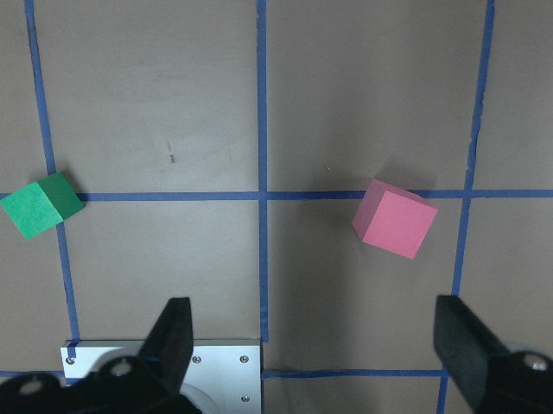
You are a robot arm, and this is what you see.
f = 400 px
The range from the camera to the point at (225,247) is 48.1 cm.
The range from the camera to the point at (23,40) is 41.7 cm.
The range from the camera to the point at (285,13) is 41.4 cm.
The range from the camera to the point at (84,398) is 9.5 cm.
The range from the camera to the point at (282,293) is 49.7 cm.
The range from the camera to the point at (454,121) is 44.6 cm.
